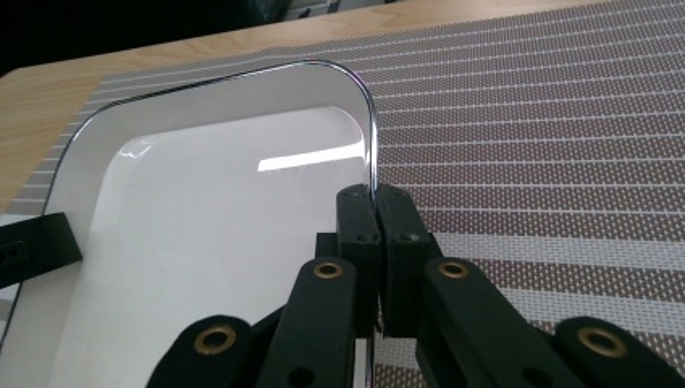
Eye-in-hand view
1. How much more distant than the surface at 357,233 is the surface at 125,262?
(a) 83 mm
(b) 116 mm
(a) 83 mm
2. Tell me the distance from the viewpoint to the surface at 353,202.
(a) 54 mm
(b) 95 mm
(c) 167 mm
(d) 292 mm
(b) 95 mm
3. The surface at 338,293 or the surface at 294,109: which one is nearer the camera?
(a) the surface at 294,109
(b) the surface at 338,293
(b) the surface at 338,293
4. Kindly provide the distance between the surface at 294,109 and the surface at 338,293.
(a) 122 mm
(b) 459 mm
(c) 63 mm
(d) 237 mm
(a) 122 mm
